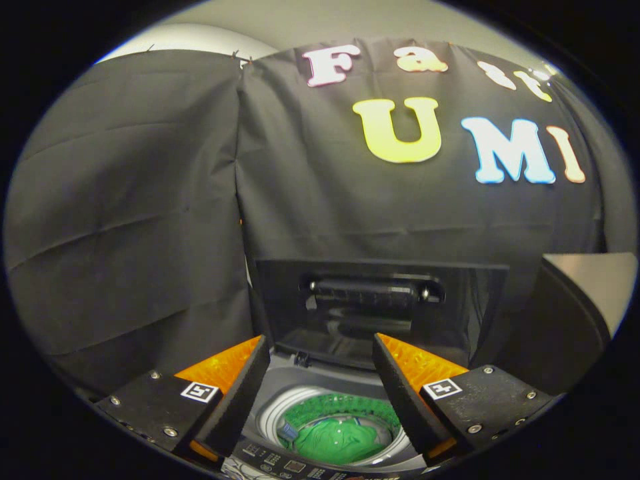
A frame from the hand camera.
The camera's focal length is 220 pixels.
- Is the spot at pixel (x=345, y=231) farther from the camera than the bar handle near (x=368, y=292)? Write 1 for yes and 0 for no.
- 1
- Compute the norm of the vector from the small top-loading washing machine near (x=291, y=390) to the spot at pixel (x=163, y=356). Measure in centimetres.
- 54.4 cm.
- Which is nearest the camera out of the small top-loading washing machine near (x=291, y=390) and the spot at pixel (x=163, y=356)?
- The small top-loading washing machine near (x=291, y=390).
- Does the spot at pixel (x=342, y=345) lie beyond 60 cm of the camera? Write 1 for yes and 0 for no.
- 0
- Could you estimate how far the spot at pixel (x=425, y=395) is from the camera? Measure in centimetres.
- 5.9 cm.
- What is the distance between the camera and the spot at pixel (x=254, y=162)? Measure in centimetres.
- 74.7 cm.
